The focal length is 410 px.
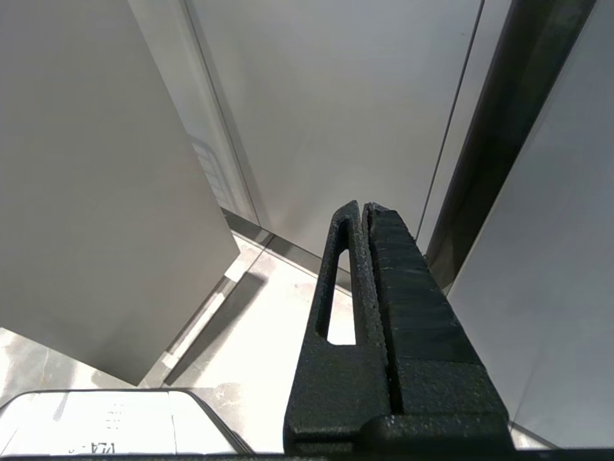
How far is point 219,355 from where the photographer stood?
842 mm

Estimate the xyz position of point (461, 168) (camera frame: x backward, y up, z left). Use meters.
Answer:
(-0.440, 0.069, -0.170)

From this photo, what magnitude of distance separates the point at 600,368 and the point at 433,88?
315 mm

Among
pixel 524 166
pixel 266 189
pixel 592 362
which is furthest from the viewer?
pixel 266 189

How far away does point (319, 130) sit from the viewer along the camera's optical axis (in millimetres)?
507

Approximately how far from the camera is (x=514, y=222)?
324 millimetres

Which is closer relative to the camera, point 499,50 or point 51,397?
point 499,50

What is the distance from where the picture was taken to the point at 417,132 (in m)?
0.43

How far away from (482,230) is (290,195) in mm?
375

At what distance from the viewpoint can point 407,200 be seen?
1.736 ft

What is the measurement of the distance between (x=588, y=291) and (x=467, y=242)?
219mm

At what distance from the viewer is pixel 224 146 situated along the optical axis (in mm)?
666

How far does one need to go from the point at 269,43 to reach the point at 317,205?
27.7 centimetres

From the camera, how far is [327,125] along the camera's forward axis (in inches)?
19.34

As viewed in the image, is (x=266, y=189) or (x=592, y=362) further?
(x=266, y=189)

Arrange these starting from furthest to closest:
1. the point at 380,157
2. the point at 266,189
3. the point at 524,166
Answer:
1. the point at 266,189
2. the point at 380,157
3. the point at 524,166

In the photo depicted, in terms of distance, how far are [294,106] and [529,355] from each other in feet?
1.31

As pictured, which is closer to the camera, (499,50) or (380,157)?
(499,50)

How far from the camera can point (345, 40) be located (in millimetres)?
378

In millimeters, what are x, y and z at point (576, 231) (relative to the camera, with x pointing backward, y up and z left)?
(-286, -1, -198)

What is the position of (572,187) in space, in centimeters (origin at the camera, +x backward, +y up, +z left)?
(-26.4, 2.9, -18.0)

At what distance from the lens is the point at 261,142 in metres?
0.60

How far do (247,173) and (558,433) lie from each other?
610mm
